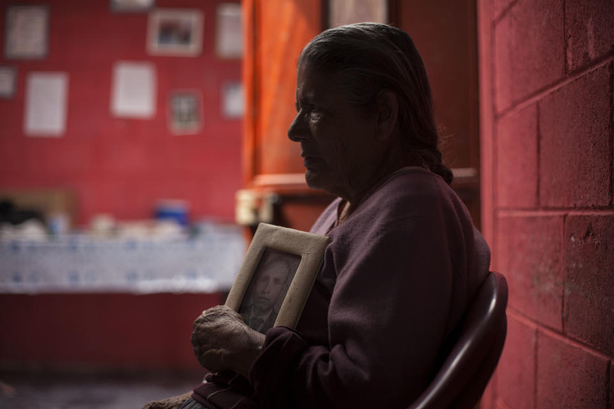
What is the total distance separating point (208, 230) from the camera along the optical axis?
11.4ft

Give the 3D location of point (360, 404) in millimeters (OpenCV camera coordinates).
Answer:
(77, 289, 693)

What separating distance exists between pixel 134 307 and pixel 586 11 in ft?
11.3

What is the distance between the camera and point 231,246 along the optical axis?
3217 millimetres

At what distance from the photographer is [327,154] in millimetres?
896

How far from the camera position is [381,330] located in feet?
2.23

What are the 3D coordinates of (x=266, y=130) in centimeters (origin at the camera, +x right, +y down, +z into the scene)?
(-18, -33, 211)

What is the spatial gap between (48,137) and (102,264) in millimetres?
1360

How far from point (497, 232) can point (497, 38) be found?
61 centimetres

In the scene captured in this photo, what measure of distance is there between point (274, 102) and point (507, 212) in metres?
1.08

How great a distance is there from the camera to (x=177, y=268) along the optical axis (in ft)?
10.4

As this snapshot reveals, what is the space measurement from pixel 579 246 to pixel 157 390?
115 inches

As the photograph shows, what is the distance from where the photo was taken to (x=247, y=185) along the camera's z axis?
7.38 ft

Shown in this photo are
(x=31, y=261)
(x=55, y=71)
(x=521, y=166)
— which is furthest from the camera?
(x=55, y=71)

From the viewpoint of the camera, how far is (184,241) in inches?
125

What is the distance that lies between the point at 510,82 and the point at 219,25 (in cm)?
293

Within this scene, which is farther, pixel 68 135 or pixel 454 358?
pixel 68 135

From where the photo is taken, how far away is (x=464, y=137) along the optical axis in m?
1.85

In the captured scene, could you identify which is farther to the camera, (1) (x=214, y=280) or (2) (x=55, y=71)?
(2) (x=55, y=71)

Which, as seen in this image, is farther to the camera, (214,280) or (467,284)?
(214,280)

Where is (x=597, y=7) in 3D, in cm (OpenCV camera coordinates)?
(54, -37, 90)

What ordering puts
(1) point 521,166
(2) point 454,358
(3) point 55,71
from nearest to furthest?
(2) point 454,358 → (1) point 521,166 → (3) point 55,71

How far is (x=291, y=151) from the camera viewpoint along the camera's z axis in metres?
2.04
